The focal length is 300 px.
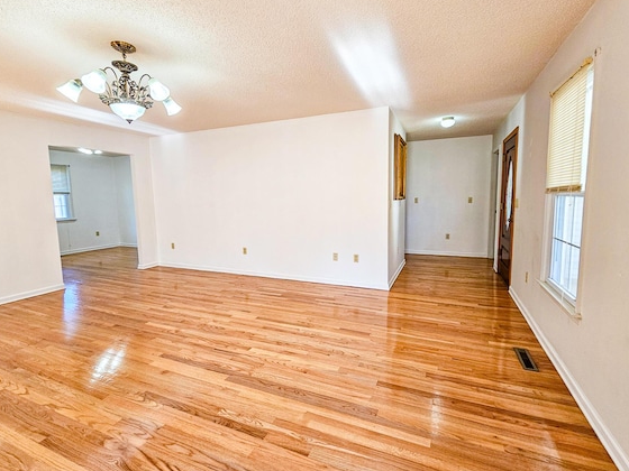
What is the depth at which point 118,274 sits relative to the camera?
5101 millimetres

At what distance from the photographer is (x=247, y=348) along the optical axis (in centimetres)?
255

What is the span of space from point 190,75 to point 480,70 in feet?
8.45

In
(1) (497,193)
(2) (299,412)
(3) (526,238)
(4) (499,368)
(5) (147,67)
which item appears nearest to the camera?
(2) (299,412)

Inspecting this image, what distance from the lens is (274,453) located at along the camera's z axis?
1513mm

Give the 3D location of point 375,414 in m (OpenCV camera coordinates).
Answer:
(0.36, 1.03, 1.74)

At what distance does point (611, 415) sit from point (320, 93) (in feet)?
10.6

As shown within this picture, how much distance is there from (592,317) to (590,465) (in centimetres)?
71

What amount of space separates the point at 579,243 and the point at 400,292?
6.91 ft

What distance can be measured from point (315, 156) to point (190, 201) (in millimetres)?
2454

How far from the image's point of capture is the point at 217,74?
2641 millimetres

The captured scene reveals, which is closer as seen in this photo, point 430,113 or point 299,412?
point 299,412

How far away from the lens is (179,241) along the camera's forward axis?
546cm

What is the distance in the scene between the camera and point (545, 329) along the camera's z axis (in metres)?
2.38

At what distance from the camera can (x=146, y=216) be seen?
545cm

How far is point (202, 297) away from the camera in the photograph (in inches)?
151

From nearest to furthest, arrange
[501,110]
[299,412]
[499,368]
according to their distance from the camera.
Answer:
[299,412]
[499,368]
[501,110]

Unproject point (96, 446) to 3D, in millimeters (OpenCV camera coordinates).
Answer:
(-1108, 1074, 1600)

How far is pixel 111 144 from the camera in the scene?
15.8 feet

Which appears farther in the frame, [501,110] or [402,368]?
[501,110]

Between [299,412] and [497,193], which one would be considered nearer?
[299,412]

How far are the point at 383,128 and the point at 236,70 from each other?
1915 millimetres

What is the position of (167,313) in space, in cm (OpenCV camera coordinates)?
(-159, 84, 335)
